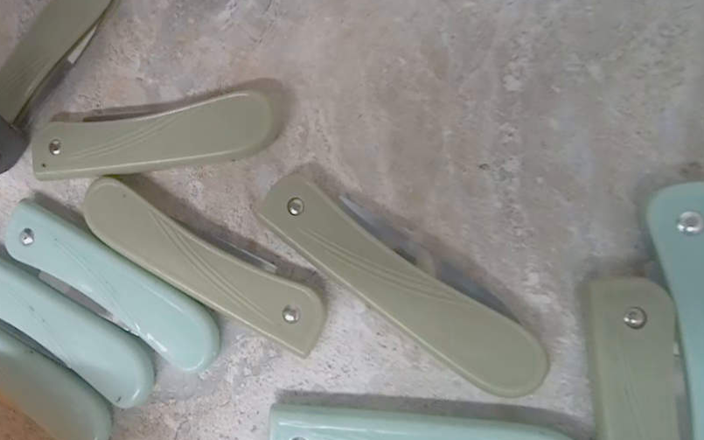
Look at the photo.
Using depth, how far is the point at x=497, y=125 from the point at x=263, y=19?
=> Best guess: 9.0 cm.
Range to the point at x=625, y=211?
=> That's 20.8 cm.
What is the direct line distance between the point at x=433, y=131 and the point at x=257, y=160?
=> My estimate is 6.3 cm.
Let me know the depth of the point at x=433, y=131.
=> Roughly 21.3 cm.
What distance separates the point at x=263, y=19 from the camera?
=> Approximately 21.9 cm.
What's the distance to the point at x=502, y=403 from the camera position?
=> 20.9 cm, roughly.
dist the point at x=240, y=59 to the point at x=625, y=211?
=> About 13.5 cm apart.
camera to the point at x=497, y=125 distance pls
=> Roughly 21.2 cm from the viewpoint.
